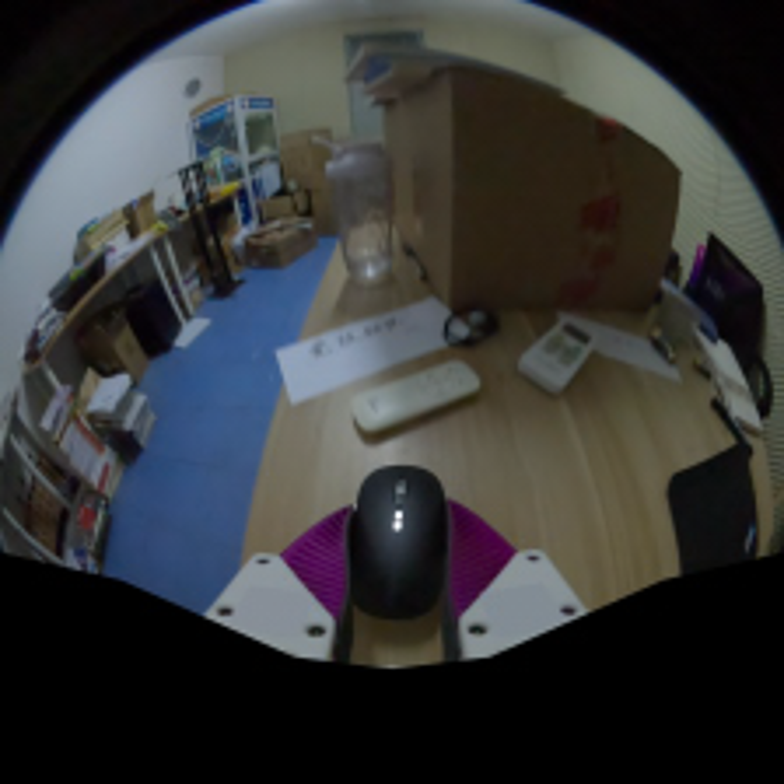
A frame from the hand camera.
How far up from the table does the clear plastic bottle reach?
0.202 meters
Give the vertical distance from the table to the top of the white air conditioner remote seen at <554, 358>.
0.019 meters
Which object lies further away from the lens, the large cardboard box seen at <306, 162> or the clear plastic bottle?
The large cardboard box
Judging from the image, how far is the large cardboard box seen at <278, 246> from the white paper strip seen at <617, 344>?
2.369 meters
